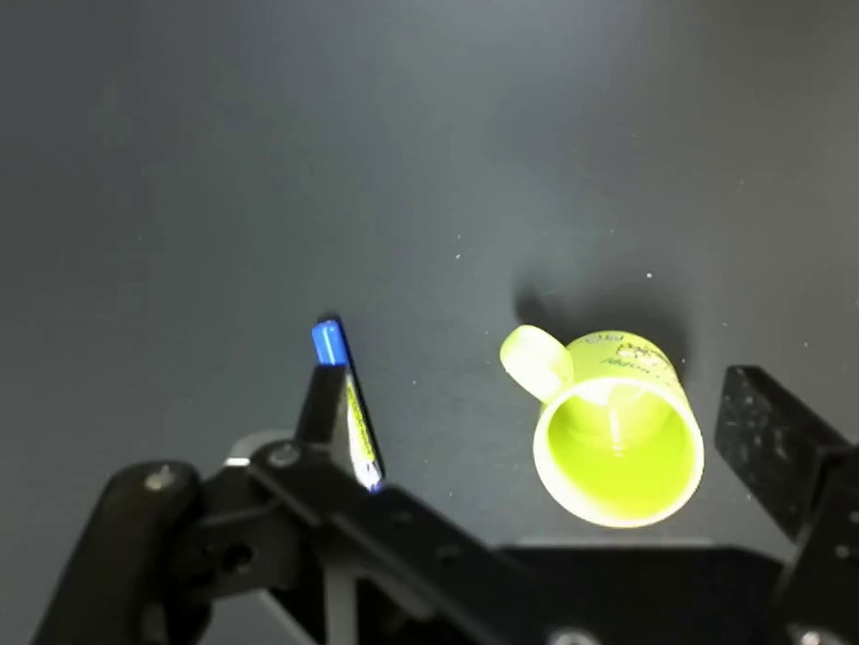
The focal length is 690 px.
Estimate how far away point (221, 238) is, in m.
0.50
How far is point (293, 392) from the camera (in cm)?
51.3
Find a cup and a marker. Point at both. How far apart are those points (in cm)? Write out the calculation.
Cup: pixel (616, 449), depth ~ 44.8 cm
Marker: pixel (327, 331), depth ~ 47.9 cm
Offset in the image plane ~ 20.5 cm
Depth offset = 47.9 - 44.8 = 3.1 cm
Straight-line distance = sqrt(offset in the image plane**2 + depth offset**2) = sqrt(20.5**2 + 3.1**2) = 20.7 cm
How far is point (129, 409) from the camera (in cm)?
55.2
